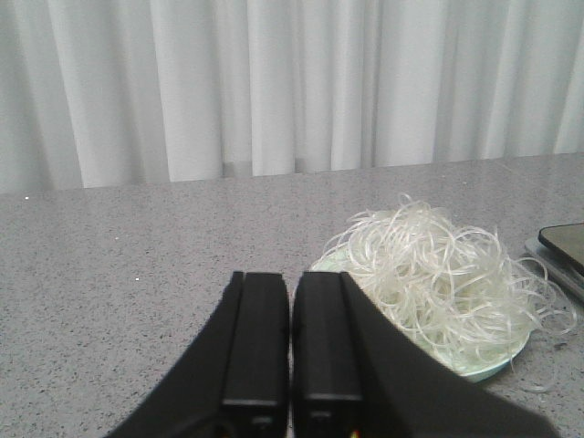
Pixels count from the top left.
- which is nearer, the vermicelli located at x=438, y=275 or point x=491, y=65
= vermicelli located at x=438, y=275
- Measure the straight-line distance from the vermicelli located at x=438, y=275 to point x=361, y=402. In m, please.
= 0.276
- At what distance from the camera does point x=361, y=402 appear (m)?
= 0.075
